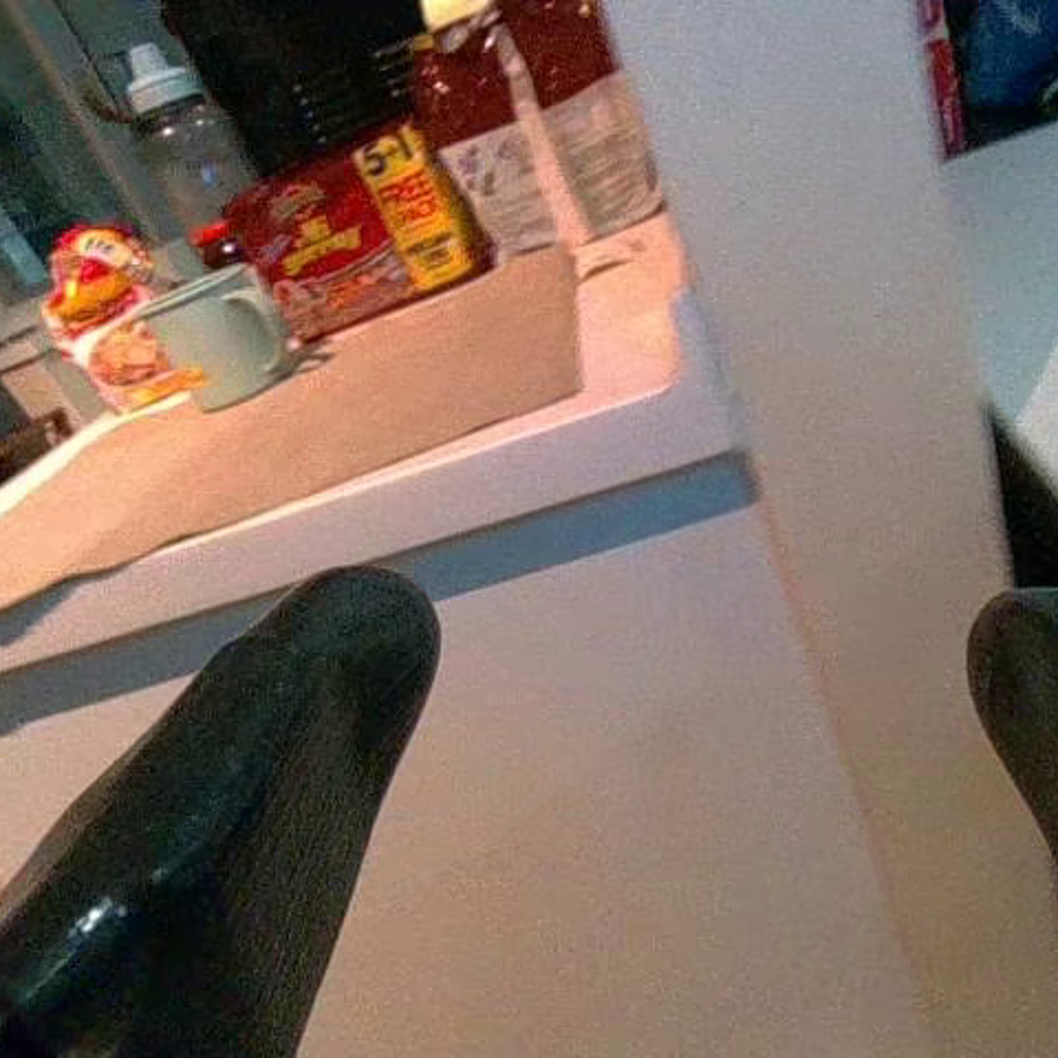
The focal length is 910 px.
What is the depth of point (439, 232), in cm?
69.1
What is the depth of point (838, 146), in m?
0.30
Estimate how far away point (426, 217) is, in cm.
68.5
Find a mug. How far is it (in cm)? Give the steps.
Pixel: (217, 325)
Edges: (172, 363), (277, 311)
Span in pixels = sqrt((277 - 172)^2 + (363 - 311)^2) = 117 px
Actual span: about 7.9 cm
Distance = focal length * actual span / span in pixels = 910 * 7.9 / 117 = 61.4 cm
